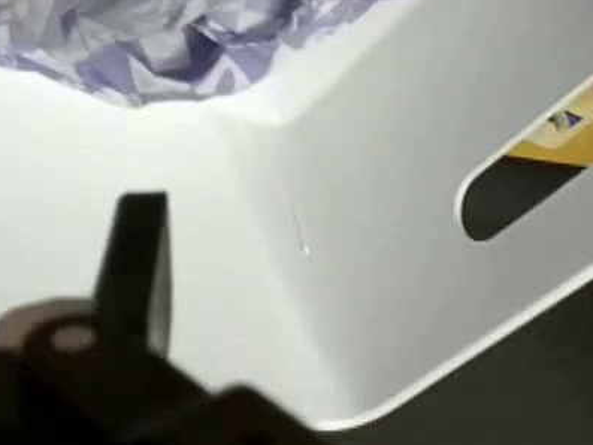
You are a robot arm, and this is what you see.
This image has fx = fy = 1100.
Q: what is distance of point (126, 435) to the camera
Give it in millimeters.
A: 97
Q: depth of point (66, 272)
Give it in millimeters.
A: 419
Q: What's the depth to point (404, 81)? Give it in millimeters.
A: 466
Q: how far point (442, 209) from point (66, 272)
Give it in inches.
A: 5.8
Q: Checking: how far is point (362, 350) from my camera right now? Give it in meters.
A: 0.449
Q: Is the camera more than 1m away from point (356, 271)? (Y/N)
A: N
